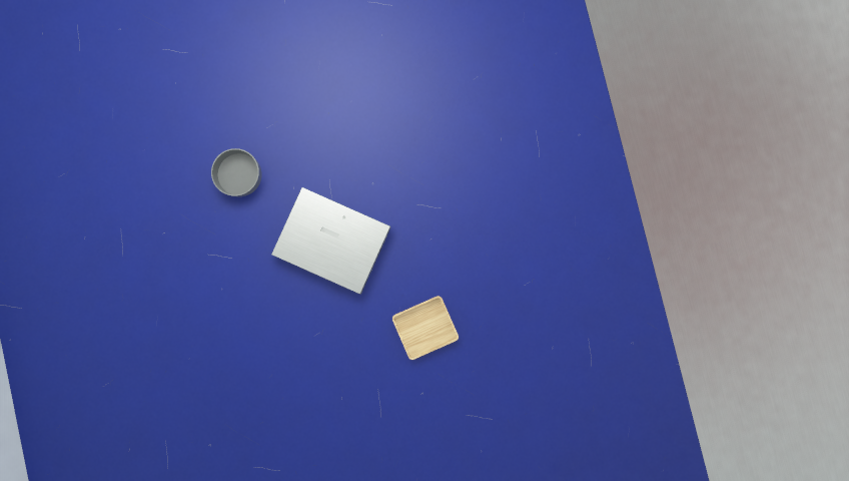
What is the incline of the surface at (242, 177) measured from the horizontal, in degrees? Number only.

0

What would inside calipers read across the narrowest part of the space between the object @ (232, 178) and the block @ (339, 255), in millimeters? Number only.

64

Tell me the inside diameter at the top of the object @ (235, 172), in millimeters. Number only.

66

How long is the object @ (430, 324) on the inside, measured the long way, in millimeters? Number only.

74

